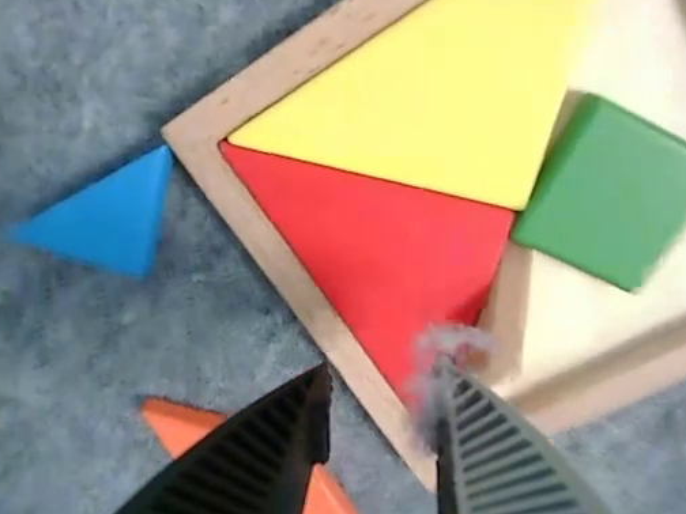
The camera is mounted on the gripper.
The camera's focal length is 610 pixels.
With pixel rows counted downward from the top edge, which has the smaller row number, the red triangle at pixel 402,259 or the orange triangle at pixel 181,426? the red triangle
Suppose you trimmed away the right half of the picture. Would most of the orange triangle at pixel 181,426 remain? yes
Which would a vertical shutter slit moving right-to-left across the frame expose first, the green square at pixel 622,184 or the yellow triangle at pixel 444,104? the green square
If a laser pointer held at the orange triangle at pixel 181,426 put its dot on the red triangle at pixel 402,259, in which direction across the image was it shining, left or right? right
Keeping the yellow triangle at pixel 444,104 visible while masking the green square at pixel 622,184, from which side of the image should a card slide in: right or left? right
